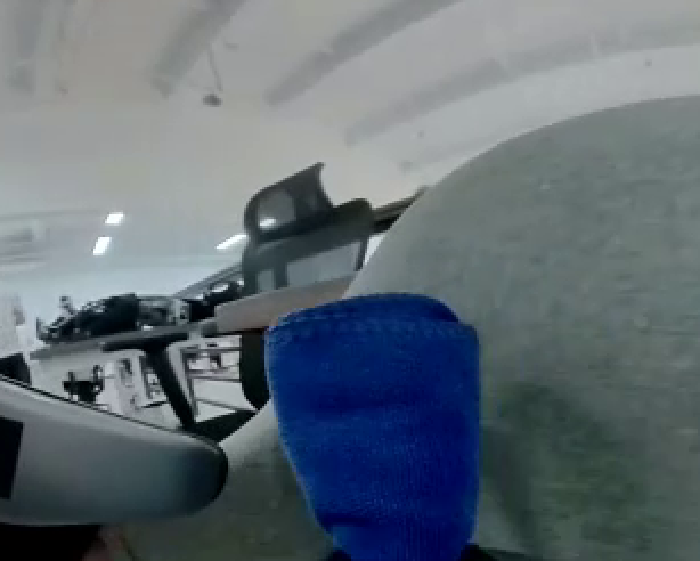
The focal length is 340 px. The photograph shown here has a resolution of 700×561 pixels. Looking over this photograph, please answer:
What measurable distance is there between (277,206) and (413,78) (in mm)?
4058

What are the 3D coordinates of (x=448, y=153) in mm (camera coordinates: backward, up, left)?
(-5761, 2182, -1575)

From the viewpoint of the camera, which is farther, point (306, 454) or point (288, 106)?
point (288, 106)

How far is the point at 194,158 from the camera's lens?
16.505 feet

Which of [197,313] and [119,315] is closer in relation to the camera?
[119,315]

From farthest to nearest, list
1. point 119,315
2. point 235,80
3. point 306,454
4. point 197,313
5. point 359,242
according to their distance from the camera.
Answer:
point 235,80, point 197,313, point 119,315, point 359,242, point 306,454

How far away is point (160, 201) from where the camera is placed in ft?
18.815

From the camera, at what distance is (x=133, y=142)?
4.360 m

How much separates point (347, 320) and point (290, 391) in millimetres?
25

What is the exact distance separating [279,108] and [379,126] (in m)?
1.425

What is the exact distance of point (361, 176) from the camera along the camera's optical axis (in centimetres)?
614.2

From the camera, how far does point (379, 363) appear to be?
0.087m

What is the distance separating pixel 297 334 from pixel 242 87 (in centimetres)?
480.0

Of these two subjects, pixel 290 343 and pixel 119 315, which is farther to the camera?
pixel 119 315

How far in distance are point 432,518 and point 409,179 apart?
6.924 m

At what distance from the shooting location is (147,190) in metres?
5.361

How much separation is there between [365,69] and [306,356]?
473.8 centimetres

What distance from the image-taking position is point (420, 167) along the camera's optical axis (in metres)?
6.122

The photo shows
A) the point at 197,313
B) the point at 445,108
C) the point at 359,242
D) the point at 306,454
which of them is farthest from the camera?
the point at 445,108

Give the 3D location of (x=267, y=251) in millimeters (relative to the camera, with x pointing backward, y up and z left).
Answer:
(-1108, 92, 254)

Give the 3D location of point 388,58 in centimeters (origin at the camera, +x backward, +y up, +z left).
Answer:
(-392.5, 261.9, -36.7)

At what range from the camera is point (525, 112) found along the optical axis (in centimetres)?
470.0

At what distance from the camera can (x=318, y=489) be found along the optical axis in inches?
3.27
